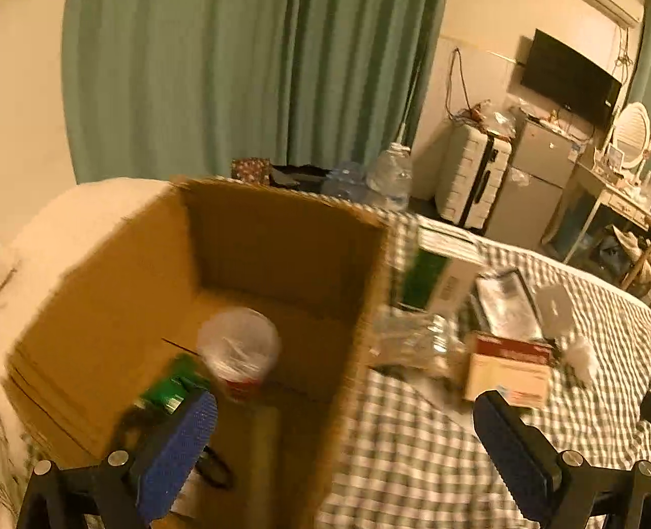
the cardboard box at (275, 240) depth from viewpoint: 0.311 m
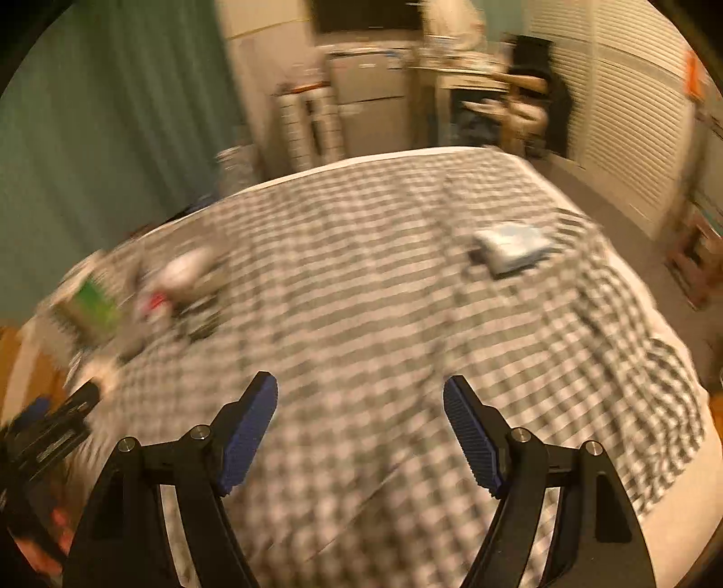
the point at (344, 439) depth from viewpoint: 0.181 m
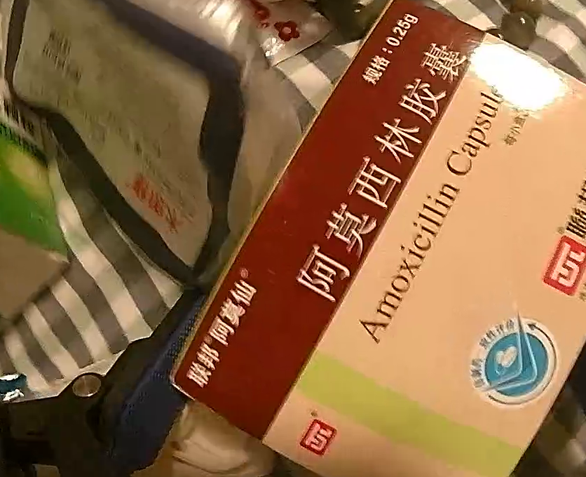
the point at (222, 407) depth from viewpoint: 0.079 m
